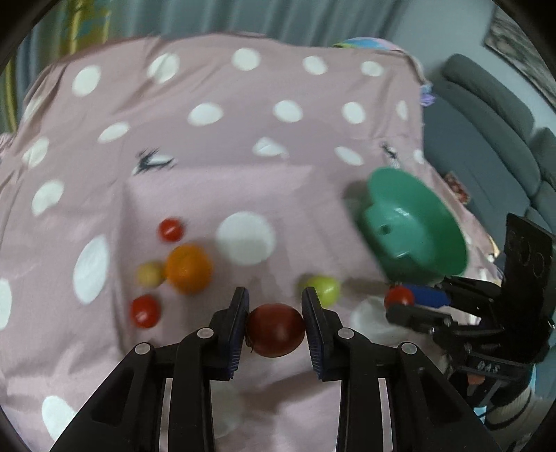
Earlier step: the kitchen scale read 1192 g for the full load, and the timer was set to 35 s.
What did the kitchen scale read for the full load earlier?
The kitchen scale read 1192 g for the full load.
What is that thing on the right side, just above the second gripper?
A green bowl
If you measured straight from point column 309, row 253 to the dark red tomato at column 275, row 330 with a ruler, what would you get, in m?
Around 0.166 metres, point to point.
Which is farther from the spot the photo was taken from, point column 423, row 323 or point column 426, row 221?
The farther one is point column 426, row 221.
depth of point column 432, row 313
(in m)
0.116 metres from the camera.
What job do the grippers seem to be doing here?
Picking up small round produce items
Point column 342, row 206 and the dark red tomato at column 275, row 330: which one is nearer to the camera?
The dark red tomato at column 275, row 330 is closest.
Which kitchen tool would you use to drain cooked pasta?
A colander
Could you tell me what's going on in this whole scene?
Two black grippers are working over a surface covered with a polka-dot cloth, each holding a round red item. Several other small round items in red, orange, yellowish and green are scattered on the cloth. A green bowl sits to the right, with grey cushioned seating behind it.
